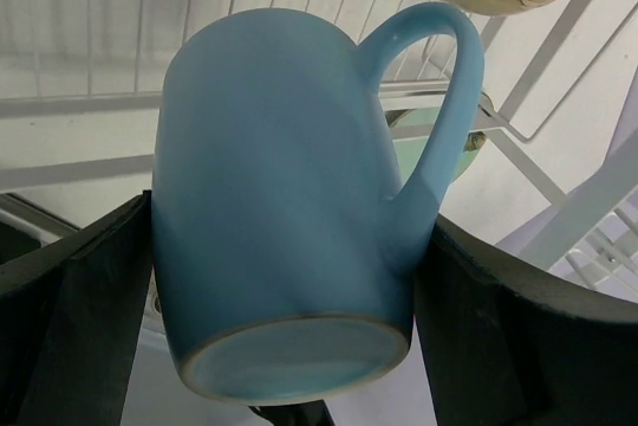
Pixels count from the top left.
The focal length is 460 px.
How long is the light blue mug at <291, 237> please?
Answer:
11.3 cm
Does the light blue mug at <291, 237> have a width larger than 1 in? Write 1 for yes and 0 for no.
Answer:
1
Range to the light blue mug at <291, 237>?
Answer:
10.5 cm
